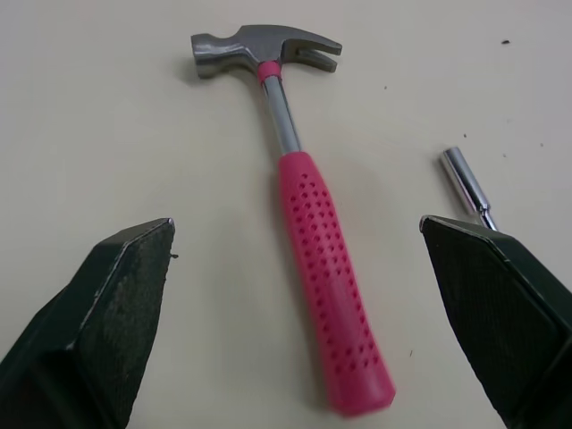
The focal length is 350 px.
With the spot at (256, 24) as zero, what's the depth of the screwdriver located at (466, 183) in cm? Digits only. -4.0
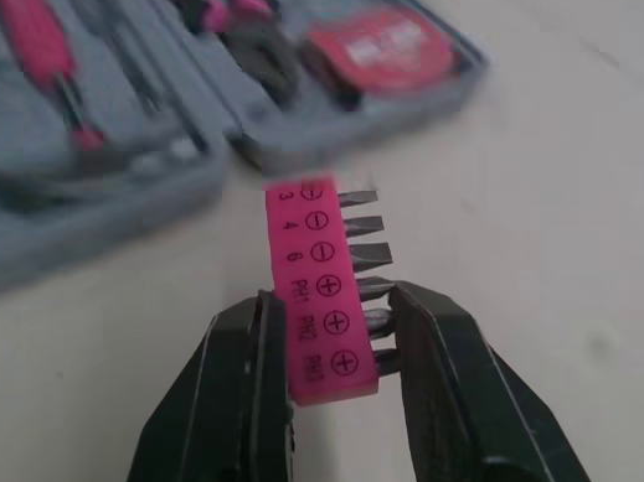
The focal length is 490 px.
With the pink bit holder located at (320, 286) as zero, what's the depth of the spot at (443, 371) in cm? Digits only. -3.2
